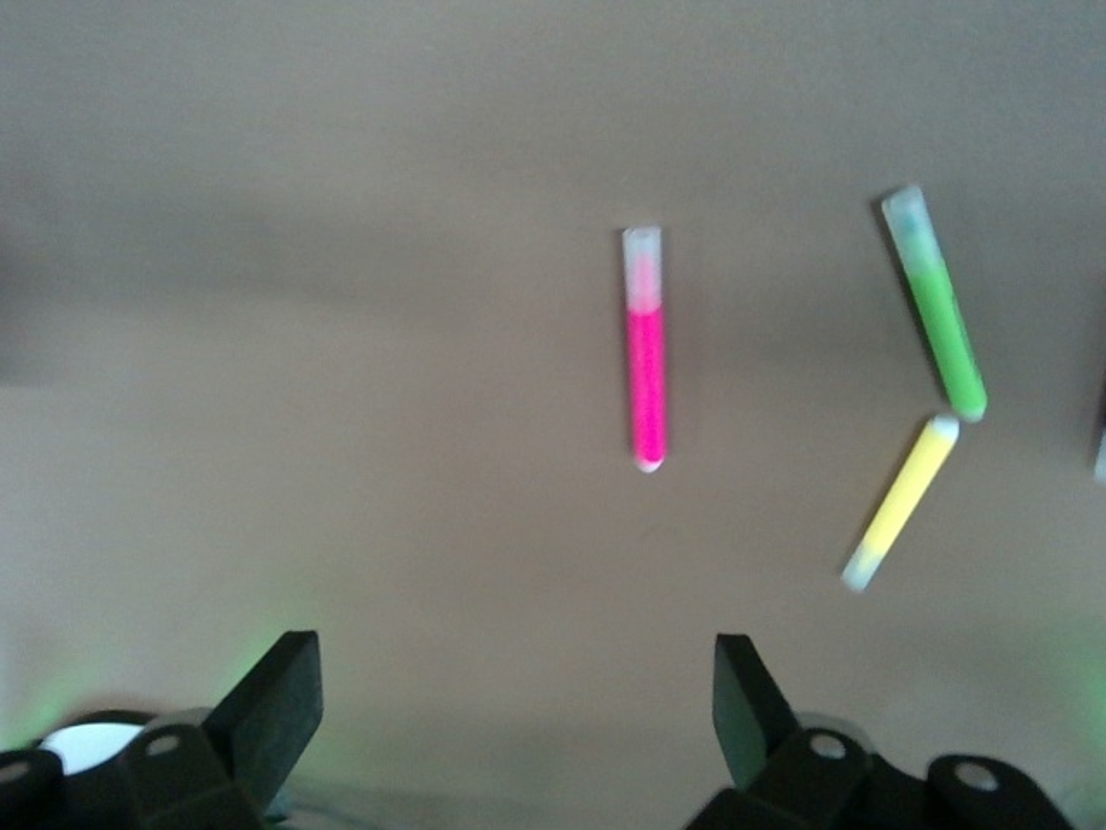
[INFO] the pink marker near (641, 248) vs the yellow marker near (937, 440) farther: The yellow marker
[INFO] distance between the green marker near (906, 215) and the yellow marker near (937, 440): 13.1 centimeters
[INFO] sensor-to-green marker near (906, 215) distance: 27.6 centimeters
